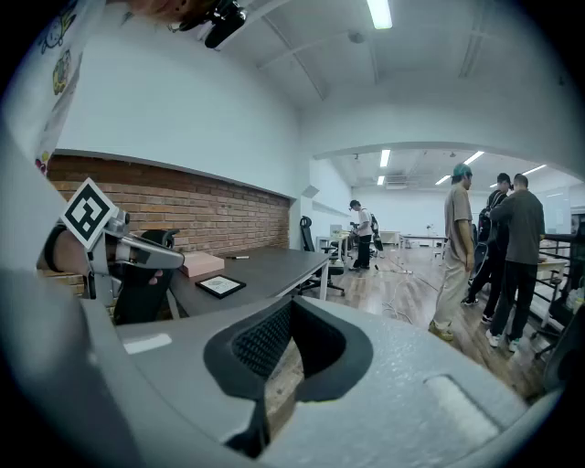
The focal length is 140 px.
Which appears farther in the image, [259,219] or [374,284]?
[374,284]

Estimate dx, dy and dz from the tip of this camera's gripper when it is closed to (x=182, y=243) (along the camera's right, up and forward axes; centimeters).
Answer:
(-81.3, -6.0, 75.5)

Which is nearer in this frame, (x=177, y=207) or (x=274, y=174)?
(x=177, y=207)

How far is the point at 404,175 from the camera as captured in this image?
402.2cm

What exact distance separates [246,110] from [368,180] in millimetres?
4846

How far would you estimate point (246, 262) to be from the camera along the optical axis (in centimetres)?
96.1

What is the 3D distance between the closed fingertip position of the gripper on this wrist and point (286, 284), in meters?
0.580

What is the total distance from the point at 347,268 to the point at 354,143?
249.0 cm

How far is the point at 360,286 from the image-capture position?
2.050 m

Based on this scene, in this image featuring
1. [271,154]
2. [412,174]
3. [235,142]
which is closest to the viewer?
[235,142]

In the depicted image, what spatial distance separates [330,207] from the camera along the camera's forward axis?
10.832 feet

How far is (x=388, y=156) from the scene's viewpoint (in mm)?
2802

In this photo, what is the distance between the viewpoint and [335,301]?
166.7 cm

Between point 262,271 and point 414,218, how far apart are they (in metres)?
5.474

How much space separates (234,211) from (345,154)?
1759 millimetres

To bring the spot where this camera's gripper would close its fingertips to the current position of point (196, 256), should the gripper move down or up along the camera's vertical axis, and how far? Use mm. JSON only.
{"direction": "down", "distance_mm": 135}

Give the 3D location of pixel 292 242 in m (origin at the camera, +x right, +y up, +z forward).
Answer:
(-0.010, -0.217, 2.093)

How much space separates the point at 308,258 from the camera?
115.3 centimetres

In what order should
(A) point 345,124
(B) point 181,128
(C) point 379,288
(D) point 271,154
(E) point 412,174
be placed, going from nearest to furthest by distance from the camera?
(B) point 181,128 → (D) point 271,154 → (A) point 345,124 → (C) point 379,288 → (E) point 412,174

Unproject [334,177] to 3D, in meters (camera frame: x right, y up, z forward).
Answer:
(1.126, 1.410, 3.660)

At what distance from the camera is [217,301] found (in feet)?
1.484

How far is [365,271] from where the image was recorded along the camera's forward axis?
274.5 cm

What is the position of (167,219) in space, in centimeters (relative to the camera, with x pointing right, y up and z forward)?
(-87.0, 5.9, 76.5)

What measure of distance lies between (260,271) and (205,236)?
1.965 feet

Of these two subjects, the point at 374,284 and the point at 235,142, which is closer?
the point at 235,142

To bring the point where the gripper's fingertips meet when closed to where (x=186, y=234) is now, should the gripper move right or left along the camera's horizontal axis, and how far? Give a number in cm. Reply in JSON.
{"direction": "left", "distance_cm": 79.6}

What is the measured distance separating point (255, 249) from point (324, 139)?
183.2 cm
